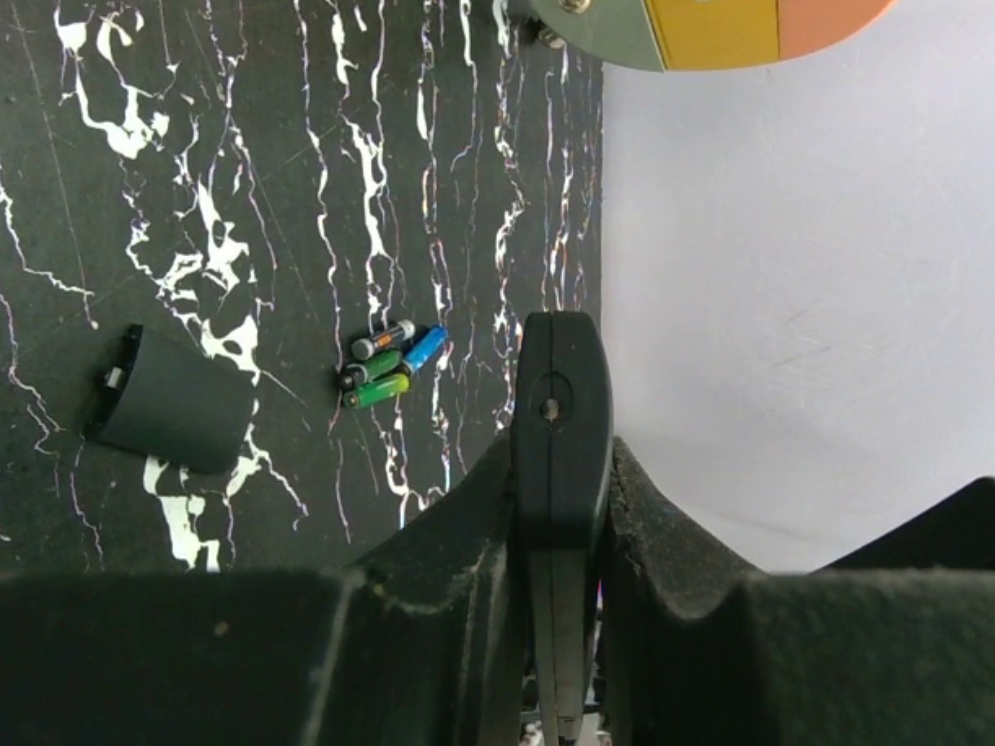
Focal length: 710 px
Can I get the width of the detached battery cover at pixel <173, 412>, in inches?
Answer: About 1.5 inches across.
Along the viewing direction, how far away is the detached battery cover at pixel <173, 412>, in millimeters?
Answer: Its depth is about 236 millimeters.
